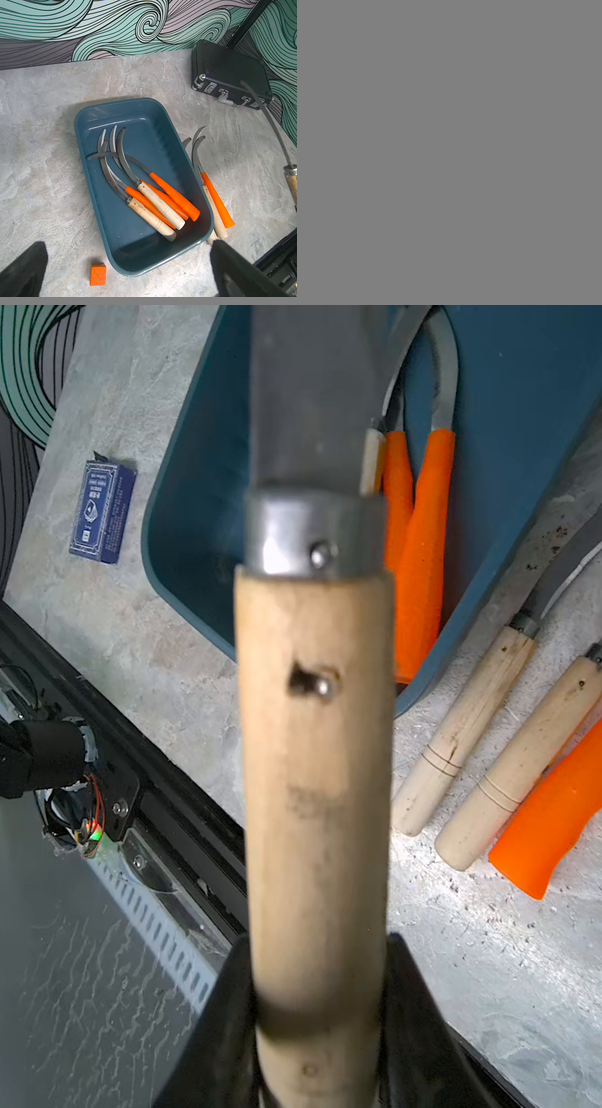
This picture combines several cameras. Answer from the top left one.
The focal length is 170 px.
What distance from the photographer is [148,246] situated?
14.94 inches

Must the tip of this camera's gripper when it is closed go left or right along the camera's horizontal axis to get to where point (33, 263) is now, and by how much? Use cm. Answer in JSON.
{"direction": "left", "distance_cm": 4.3}

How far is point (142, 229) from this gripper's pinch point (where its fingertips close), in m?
0.324

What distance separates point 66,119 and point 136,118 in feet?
0.643

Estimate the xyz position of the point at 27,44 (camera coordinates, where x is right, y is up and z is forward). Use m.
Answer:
(-0.333, 0.267, 0.421)

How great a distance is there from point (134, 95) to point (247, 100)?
40.9 centimetres

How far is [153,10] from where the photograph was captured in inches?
20.56

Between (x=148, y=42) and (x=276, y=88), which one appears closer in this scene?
(x=148, y=42)

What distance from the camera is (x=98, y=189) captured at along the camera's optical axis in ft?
1.292

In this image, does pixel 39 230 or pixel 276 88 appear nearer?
pixel 39 230

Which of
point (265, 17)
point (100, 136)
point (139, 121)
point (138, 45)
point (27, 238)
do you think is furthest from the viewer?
point (265, 17)

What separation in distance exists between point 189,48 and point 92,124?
1.787 ft

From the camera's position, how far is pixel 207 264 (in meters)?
0.413

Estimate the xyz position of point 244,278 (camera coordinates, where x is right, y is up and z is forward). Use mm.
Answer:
(39, -51, 75)

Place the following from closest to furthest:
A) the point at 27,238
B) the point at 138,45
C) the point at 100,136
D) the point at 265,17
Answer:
the point at 27,238 < the point at 100,136 < the point at 138,45 < the point at 265,17

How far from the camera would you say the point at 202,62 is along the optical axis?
1.998 feet

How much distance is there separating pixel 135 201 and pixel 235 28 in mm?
803

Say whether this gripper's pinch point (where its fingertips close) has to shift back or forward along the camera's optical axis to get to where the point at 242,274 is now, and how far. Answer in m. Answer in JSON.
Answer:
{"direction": "back", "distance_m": 0.019}

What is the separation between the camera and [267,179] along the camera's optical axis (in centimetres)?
57.8

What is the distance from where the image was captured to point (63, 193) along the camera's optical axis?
360mm

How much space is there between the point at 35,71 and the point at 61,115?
0.521 feet

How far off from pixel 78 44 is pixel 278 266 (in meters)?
0.799

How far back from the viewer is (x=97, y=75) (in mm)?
519

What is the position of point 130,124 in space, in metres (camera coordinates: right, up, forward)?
(-0.057, 0.064, 0.486)

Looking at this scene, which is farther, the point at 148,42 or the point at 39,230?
the point at 148,42

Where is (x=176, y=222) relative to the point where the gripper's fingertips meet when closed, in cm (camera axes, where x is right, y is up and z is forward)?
(7.3, -10.8, 29.8)

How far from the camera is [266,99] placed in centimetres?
64.3
